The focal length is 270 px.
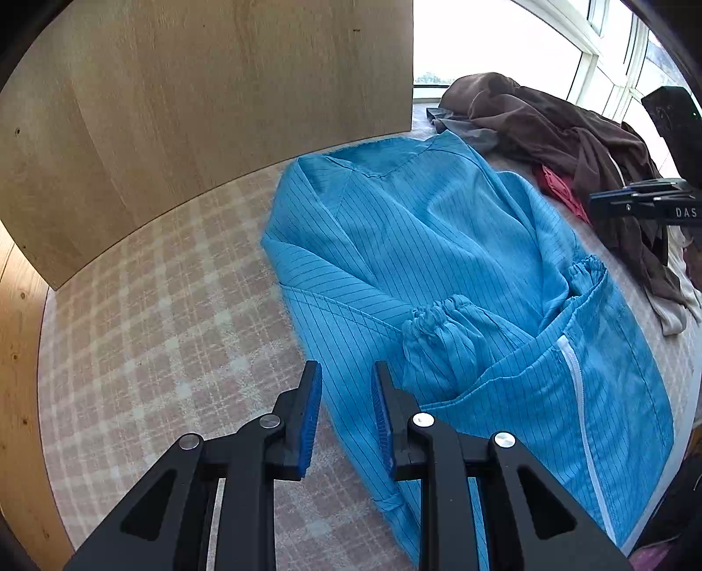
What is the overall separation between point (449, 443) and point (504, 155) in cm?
38.3

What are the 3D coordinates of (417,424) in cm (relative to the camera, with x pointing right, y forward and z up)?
(2.2, 7.5, -3.9)

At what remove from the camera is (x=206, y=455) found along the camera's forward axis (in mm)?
64

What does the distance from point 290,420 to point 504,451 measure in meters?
0.067

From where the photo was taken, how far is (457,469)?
56 mm

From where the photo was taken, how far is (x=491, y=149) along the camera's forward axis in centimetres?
28.7

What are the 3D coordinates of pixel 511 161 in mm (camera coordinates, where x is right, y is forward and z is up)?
(228, 288, 189)

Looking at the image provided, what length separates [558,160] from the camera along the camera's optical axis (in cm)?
24.3

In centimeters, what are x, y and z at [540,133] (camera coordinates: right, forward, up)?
(26.3, 24.5, 22.3)

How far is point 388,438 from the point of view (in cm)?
7.4

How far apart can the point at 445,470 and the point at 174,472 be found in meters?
0.074

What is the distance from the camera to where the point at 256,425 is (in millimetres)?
74

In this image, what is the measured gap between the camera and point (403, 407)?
8.7cm

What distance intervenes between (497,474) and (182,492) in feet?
0.273

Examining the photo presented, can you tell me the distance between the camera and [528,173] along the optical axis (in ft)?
0.913

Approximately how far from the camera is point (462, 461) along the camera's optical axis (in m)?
0.058

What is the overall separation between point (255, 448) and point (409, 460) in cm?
4.4
